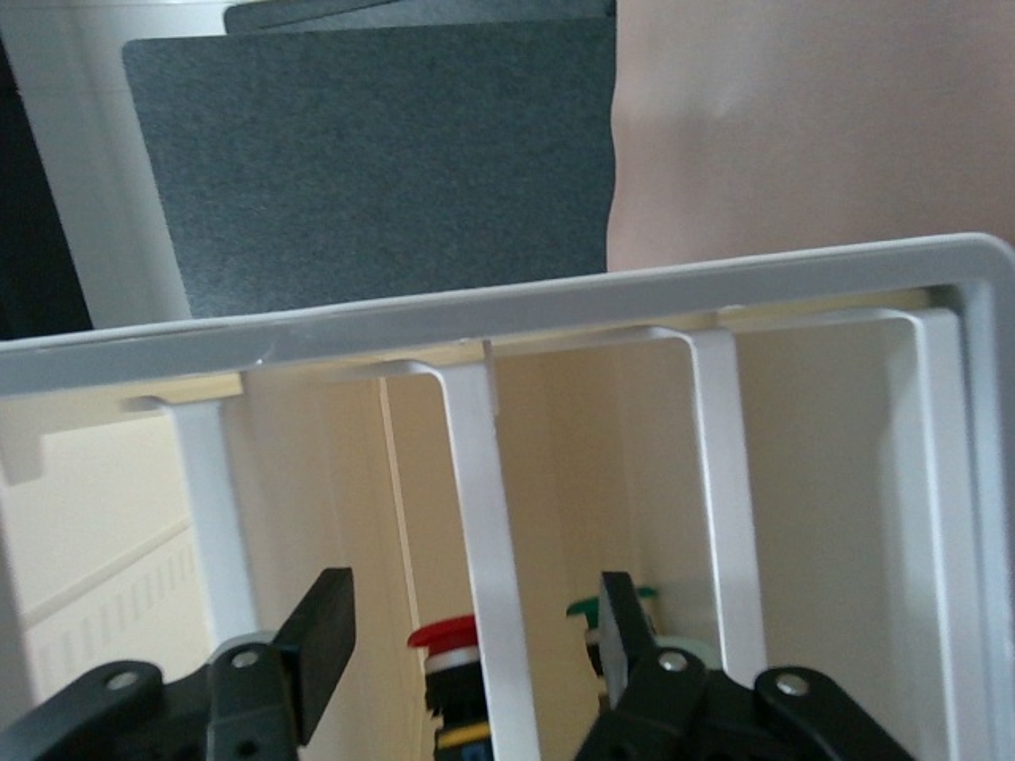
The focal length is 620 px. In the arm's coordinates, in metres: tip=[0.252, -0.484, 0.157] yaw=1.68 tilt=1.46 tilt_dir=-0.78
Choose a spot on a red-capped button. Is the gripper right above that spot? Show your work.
Red-capped button: at (448, 636)
Going straight down, the gripper lands at: (935, 546)
Gap right in the image ≈ -0.034 m
Gap up in the image ≈ -0.080 m
Image right, in the arm's axes = (cos(yaw), sin(yaw)) = (cos(1.68), sin(1.68)) = (-0.109, 0.994)
Image up, in the arm's axes = (-sin(yaw), cos(yaw)) = (-0.994, -0.109)
Move = gap right * image right + gap up * image up = -0.034 * (-0.109, 0.994) + (-0.080) * (-0.994, -0.109) = (0.083, -0.025) m
New position = tip + move = (0.252, -0.484) + (0.083, -0.025) = (0.335, -0.509) m
Distance to move = sqrt(0.083^2 + (-0.025)^2) = 0.087 m
Lined up (within 0.02 m)? 0.087 >= 0.02, so no
